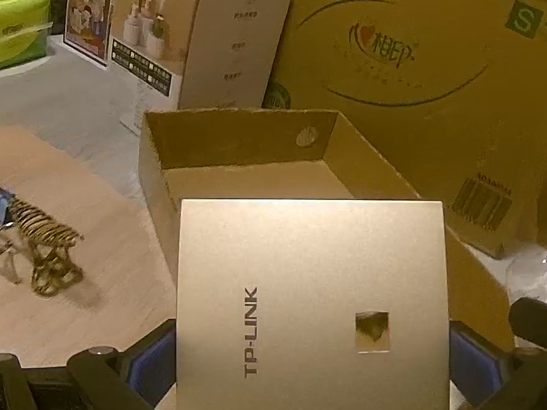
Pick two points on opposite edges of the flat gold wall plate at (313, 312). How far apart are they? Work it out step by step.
Actual size ~ 8.2 cm
Edge pixels: (177, 326), (448, 326)
Size in pixels = 448 - 177 = 271 px
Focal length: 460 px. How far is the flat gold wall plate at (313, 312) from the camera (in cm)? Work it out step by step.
Distance from the camera = focal length * actual size / size in pixels = 460 * 8.2 / 271 = 13.9 cm
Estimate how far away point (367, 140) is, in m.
0.487
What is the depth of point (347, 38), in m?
0.446
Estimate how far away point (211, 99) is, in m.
0.446
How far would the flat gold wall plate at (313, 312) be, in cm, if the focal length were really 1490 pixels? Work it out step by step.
Distance from the camera = focal length * actual size / size in pixels = 1490 * 8.2 / 271 = 45.1 cm
